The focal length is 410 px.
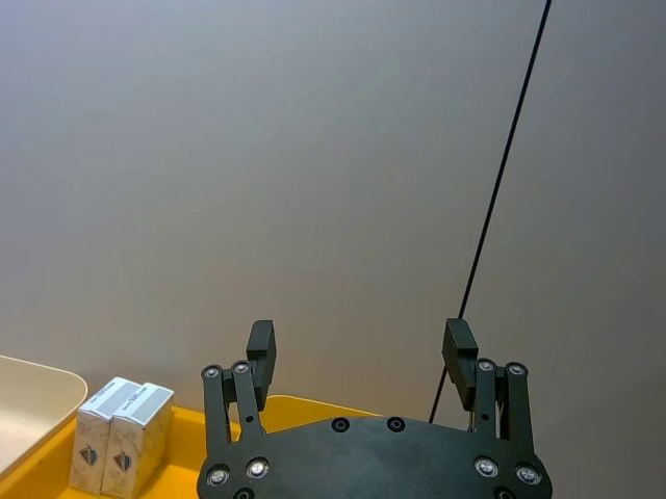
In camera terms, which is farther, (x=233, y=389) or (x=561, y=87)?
(x=561, y=87)

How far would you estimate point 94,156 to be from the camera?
42.2 centimetres

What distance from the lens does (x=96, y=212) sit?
0.437 meters

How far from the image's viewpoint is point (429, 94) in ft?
1.218

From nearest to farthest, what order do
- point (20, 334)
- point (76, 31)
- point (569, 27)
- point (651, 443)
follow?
point (569, 27) < point (76, 31) < point (651, 443) < point (20, 334)

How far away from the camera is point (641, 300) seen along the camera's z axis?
0.393 m

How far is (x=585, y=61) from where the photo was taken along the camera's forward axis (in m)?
0.350

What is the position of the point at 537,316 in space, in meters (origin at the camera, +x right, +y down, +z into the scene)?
(0.204, 0.068, 0.409)

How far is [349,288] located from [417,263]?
75 millimetres

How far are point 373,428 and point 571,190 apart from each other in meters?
0.349

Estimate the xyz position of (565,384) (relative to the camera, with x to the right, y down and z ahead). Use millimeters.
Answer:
(241, 141, 423)

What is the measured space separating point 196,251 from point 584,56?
409 millimetres

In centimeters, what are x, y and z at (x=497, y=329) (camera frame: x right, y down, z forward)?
(16.7, 8.2, 41.7)

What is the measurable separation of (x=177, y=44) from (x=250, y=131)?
105mm

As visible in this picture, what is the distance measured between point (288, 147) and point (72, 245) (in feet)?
0.883

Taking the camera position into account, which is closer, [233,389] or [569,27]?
[233,389]

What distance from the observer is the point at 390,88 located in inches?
14.73

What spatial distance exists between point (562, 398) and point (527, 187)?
8.99 inches

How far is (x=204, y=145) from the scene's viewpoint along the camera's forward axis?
16.00 inches

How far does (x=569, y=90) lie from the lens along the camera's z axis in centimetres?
35.7

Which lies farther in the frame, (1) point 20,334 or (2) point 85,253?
(1) point 20,334

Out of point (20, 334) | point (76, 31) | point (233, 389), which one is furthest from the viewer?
point (20, 334)

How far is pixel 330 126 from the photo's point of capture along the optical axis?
38.8 cm
